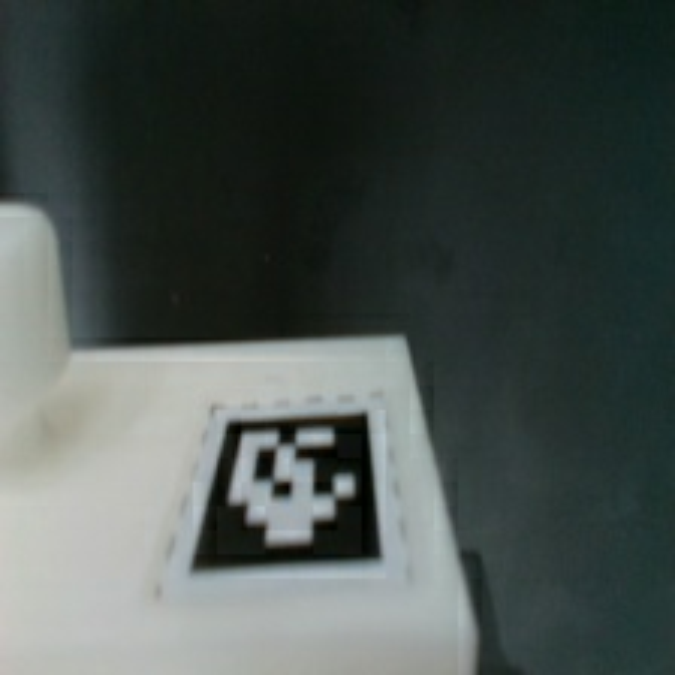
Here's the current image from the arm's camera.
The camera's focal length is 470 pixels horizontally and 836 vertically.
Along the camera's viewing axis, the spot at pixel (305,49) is 12.3 centimeters out.
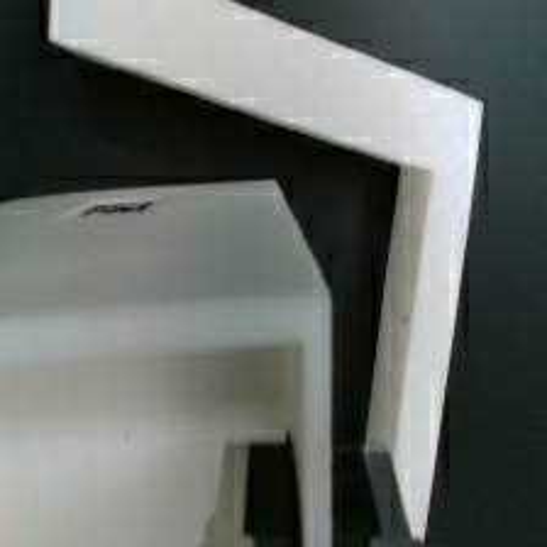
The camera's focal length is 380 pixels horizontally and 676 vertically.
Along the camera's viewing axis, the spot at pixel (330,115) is 15.4 centimeters out.
